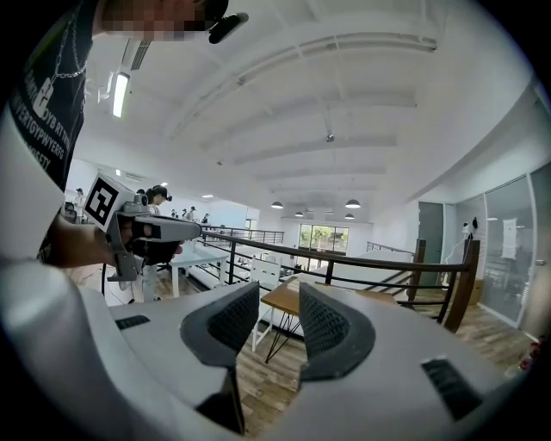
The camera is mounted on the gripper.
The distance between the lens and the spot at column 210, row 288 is 2.00 m.
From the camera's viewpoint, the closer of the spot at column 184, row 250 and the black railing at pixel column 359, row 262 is the black railing at pixel column 359, row 262.
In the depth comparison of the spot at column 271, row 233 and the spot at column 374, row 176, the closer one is the spot at column 374, row 176.
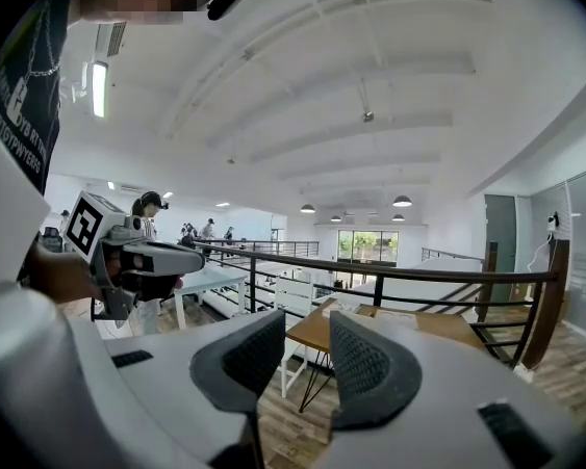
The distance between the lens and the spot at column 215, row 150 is 4.32 m.
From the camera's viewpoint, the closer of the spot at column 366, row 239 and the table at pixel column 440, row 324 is the table at pixel column 440, row 324.
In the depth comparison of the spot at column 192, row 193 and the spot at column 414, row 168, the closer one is the spot at column 414, row 168.
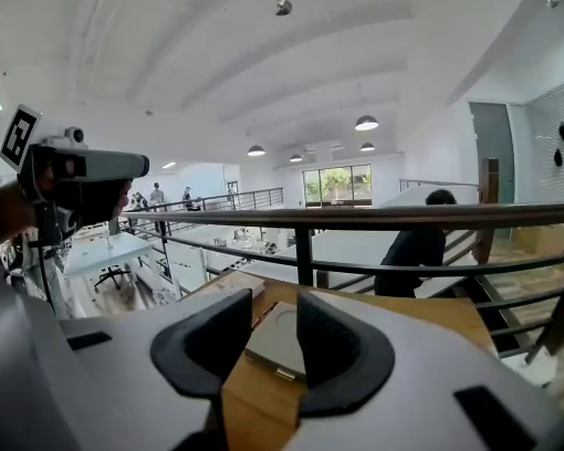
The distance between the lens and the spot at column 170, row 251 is 0.95 m.
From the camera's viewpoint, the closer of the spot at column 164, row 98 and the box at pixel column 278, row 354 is the box at pixel column 278, row 354.
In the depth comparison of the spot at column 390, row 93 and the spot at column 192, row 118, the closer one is the spot at column 390, row 93.
